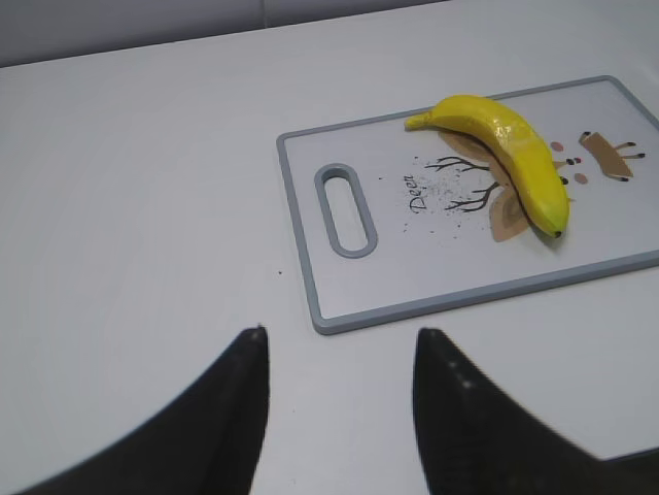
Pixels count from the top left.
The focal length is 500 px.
<question>If this photo were rotated 90 degrees counterclockwise, would the banana end up nearer the bottom or top?</question>
<answer>Top.</answer>
<question>Is there more horizontal room between the banana and the left edge of the photo than between it and the right edge?</question>
<answer>Yes.</answer>
<question>A crop window starts centred on the image; to bring it closer to the board at <451, 242>, should it slide right or left?</question>
<answer>Right.</answer>
